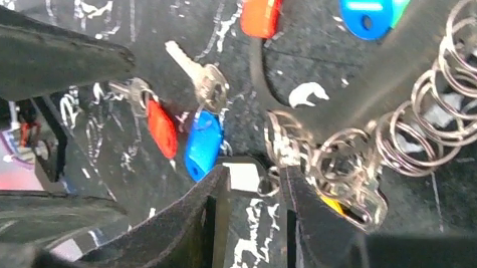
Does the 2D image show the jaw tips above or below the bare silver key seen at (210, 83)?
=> below
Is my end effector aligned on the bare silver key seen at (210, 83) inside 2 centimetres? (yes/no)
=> no
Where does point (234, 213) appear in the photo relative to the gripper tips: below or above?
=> below
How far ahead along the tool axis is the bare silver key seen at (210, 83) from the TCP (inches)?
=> approx. 3.1 inches
